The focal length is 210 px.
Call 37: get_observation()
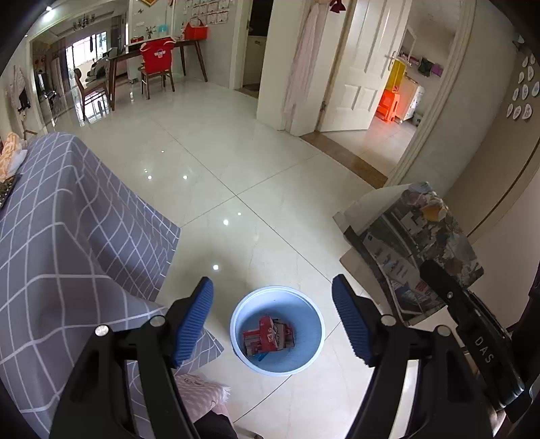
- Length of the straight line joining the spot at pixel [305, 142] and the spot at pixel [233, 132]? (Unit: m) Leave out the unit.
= 0.56
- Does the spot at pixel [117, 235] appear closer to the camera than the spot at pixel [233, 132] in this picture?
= Yes.
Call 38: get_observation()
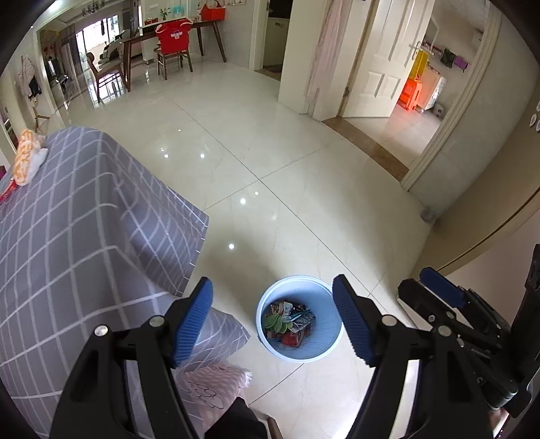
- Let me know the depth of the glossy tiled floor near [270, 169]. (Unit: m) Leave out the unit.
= 1.10
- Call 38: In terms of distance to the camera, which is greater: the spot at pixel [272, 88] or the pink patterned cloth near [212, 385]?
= spot at pixel [272, 88]
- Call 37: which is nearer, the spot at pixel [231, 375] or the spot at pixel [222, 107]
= spot at pixel [231, 375]
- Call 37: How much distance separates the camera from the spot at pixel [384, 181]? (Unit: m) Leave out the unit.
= 1.38
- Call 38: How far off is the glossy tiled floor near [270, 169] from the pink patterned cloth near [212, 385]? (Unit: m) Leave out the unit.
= 1.02
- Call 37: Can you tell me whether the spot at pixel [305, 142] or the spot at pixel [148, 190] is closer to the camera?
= spot at pixel [148, 190]
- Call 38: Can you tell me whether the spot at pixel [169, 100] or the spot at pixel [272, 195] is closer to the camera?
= spot at pixel [272, 195]
